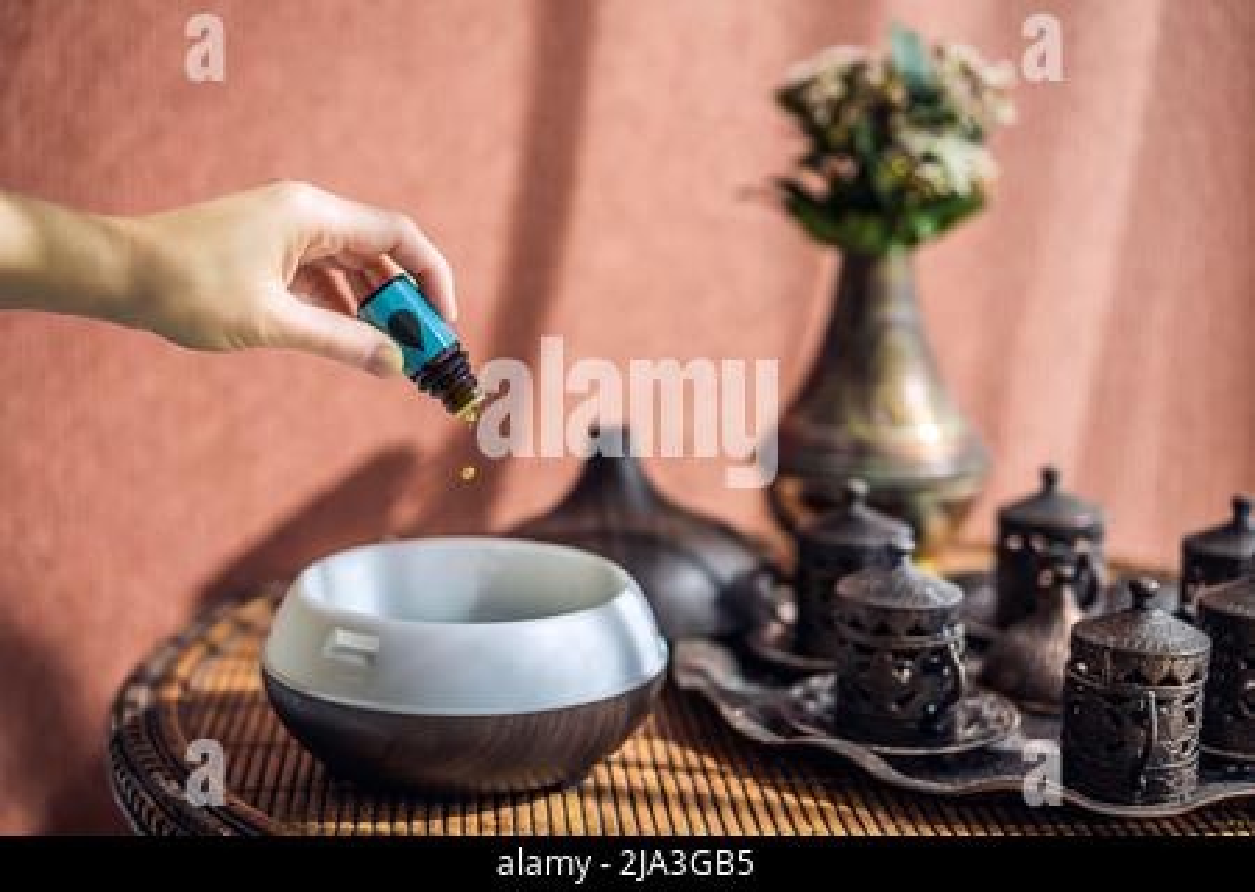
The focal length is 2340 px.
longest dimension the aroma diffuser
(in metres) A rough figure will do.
0.17
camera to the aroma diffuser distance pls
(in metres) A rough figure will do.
0.96
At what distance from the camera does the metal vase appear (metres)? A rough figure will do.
1.28
